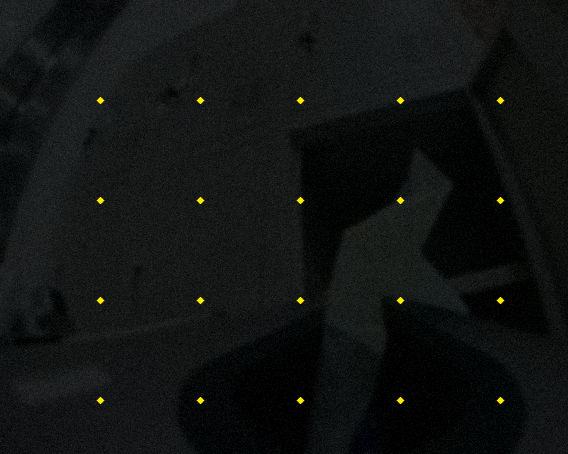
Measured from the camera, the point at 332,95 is 34.9 cm away.
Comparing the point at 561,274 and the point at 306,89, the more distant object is the point at 306,89.
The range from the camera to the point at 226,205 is 37.6 cm.
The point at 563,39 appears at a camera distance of 10.4 cm.
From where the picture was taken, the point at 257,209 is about 34.9 cm away.
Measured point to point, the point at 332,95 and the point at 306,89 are 4.7 cm apart.
